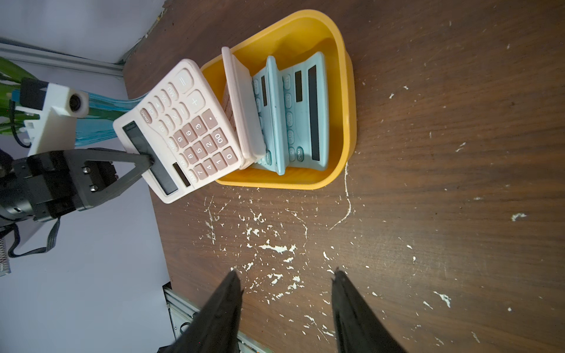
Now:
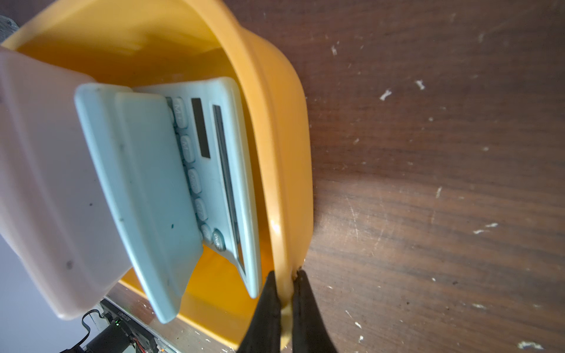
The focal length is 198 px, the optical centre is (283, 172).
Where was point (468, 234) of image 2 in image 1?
[453, 153]
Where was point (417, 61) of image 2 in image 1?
[402, 78]
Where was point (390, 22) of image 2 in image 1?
[386, 67]
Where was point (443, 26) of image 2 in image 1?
[409, 63]
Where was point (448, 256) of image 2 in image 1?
[448, 171]
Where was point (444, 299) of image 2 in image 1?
[456, 201]
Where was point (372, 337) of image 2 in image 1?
[421, 254]
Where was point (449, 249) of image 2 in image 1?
[447, 166]
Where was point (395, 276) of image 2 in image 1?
[422, 195]
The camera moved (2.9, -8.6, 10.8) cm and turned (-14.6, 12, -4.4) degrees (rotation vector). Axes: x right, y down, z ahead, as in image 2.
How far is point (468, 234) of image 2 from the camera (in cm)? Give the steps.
Same point in image 1: (453, 153)
Lens distortion: small
Without the rotation = (453, 153) rotated by (14.6, -12, 4.4) degrees = (399, 117)
Parallax in y = 117 − 234 = -117 px
Pixels from centre = 117 − 172 = -55 px
Depth = (focal length × move down − pixels from centre × move ahead) ÷ parallax = (198 × (-8.6) − (-55) × 10.8) ÷ (-117) = (-1702.8 − (-594)) ÷ (-117) = -1108.8 ÷ (-117) = 9.5 cm
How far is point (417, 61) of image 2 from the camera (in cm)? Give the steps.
Same point in image 1: (402, 78)
Lens distortion: small, but non-square pixels can throw off triangulation
Depth by eye ≈ 8.6 cm
